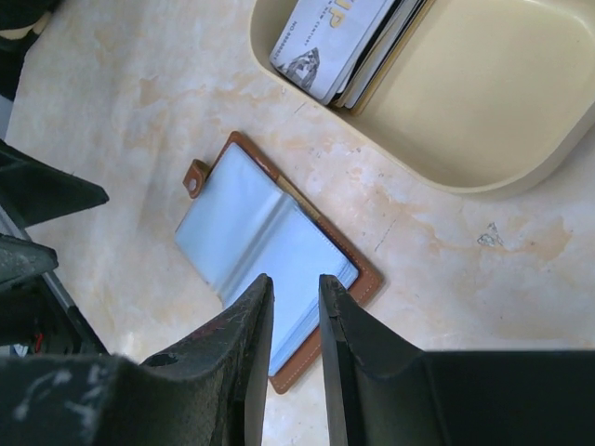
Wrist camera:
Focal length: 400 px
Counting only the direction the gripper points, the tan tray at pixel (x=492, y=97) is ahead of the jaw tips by 97 mm.
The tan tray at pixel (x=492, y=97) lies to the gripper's right.
